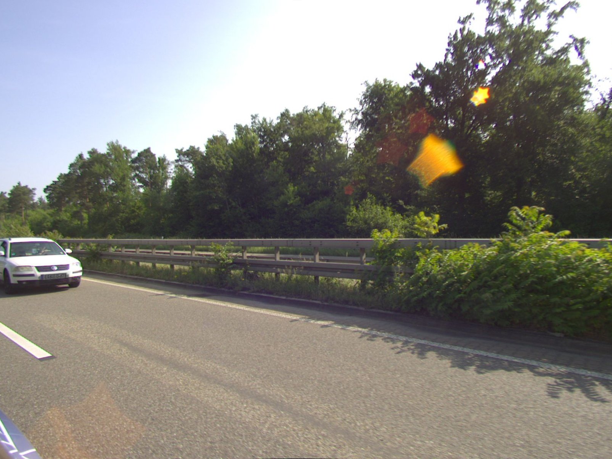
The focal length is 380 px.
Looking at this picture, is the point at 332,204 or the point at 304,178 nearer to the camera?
the point at 332,204

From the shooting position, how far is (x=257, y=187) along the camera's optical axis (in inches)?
2017

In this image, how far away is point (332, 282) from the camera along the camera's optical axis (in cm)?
913

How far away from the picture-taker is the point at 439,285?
6.34 metres

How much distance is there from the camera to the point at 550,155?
29.7 metres

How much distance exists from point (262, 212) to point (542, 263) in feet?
158

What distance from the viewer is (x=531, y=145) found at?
102 ft

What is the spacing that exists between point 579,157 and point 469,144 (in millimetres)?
8815

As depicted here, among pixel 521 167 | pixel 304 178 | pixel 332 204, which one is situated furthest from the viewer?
pixel 304 178

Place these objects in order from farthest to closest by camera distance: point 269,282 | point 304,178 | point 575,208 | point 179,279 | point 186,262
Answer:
1. point 304,178
2. point 575,208
3. point 186,262
4. point 179,279
5. point 269,282

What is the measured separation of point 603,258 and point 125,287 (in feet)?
36.1

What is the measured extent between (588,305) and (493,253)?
5.64 feet

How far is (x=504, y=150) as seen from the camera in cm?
2661

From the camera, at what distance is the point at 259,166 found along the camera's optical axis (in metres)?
51.6

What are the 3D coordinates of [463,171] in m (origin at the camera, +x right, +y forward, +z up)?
(10.91, 26.77, 3.94)

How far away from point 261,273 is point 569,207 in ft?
87.2

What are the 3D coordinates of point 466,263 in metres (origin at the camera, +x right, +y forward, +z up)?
(2.65, 6.39, -0.55)

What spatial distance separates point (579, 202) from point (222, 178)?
123 feet

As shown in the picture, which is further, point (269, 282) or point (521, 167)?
point (521, 167)

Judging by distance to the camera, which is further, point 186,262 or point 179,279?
point 186,262

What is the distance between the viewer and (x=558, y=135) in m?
27.9

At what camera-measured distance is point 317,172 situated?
53189 millimetres

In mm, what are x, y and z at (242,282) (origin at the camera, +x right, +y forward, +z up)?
(-1581, 9478, -1272)
